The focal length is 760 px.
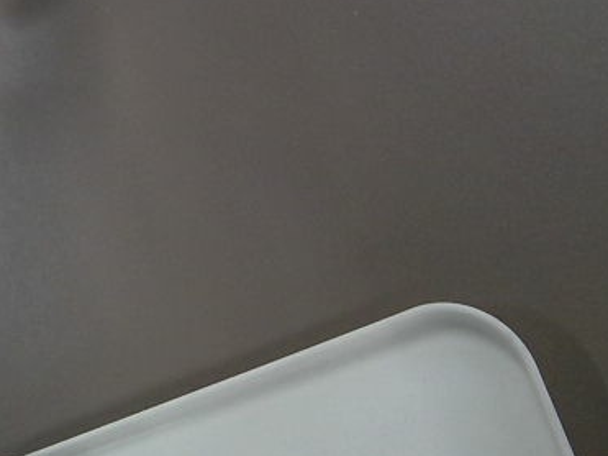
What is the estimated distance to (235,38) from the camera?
361 mm

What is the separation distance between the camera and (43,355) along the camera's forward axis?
0.400 m

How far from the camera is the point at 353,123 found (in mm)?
331

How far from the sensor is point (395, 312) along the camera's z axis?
1.040 ft

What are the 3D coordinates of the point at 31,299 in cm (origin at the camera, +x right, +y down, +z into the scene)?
(-15.0, 3.9, 40.7)

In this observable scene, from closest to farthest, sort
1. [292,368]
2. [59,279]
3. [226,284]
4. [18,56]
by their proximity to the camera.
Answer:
[292,368], [226,284], [59,279], [18,56]

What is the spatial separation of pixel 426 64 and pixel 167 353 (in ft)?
0.589

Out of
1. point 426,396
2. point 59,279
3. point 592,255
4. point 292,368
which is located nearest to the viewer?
point 592,255

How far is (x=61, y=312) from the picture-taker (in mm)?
396

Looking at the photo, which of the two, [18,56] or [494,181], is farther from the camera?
[18,56]

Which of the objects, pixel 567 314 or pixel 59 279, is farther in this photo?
pixel 59 279

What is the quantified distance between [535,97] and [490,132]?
21 mm

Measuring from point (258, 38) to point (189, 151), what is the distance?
0.064 meters

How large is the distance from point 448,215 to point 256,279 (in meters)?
0.092

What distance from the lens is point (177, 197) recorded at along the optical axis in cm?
36.9

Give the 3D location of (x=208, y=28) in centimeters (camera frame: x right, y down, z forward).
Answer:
(-4.7, -9.8, 36.8)

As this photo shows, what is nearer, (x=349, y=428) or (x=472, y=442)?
(x=472, y=442)

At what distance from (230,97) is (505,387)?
0.177 meters

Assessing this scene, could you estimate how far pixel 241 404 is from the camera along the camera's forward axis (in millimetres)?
343

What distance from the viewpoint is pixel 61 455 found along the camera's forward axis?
1.254 ft

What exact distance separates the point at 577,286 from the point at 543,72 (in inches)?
3.22

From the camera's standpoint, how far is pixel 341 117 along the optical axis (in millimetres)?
334

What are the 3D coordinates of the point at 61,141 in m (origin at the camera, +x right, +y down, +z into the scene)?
(-0.133, -0.047, 0.405)
